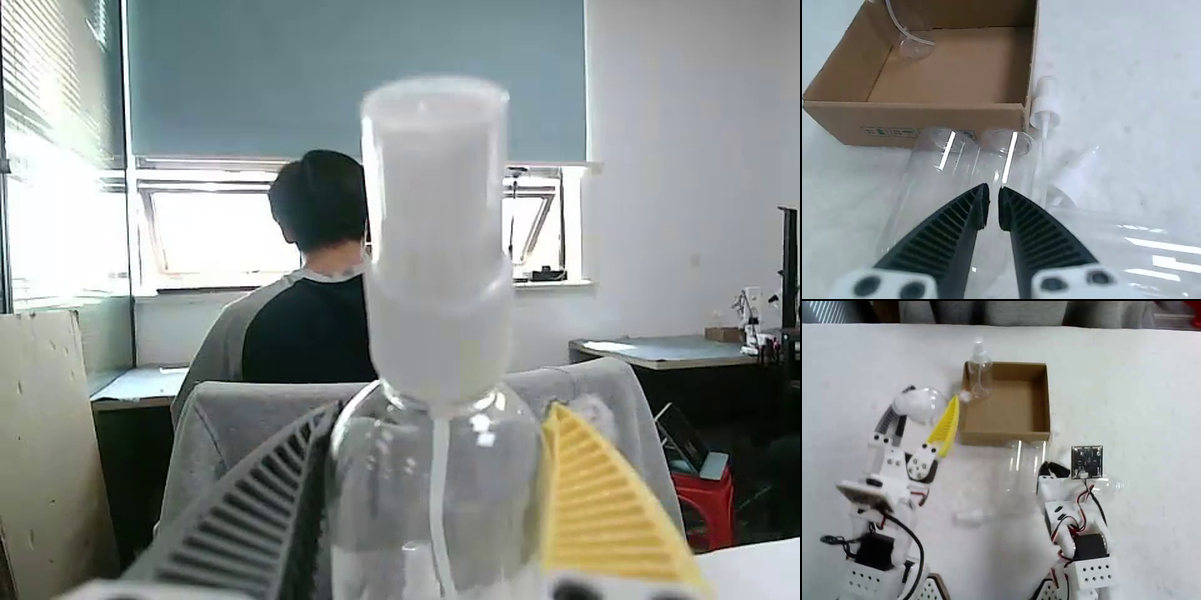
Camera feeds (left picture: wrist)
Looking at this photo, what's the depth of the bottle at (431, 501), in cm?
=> 10 cm
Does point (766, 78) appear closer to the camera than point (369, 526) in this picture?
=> Nope
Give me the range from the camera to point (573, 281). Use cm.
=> 246 cm
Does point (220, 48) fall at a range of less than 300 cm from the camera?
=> Yep
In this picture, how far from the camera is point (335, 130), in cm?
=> 216 cm
